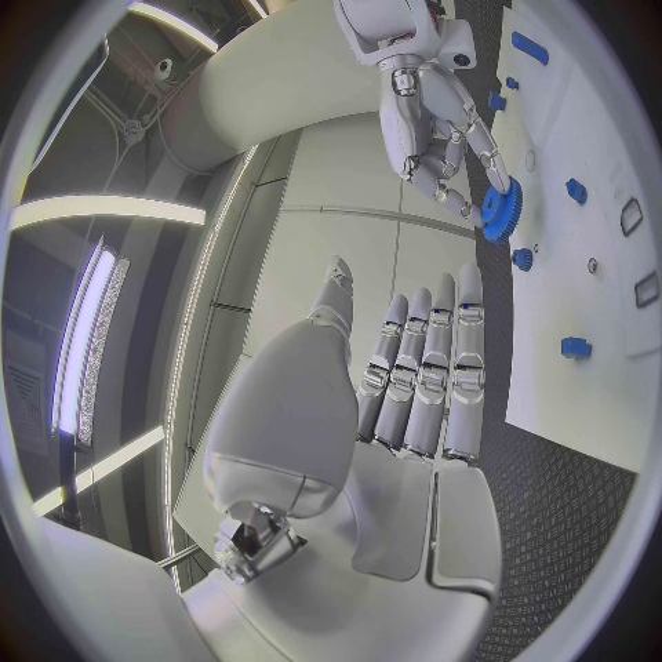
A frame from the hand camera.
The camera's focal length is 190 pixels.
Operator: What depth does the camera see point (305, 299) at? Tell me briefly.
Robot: 1.20 meters from the camera.
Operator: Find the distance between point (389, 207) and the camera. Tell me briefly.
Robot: 1.07 meters, roughly.
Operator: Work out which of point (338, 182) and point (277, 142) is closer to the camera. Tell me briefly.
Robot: It's point (338, 182).
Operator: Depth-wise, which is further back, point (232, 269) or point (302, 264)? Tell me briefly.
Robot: point (232, 269)
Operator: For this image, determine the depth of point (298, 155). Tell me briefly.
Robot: Estimated at 1.31 meters.
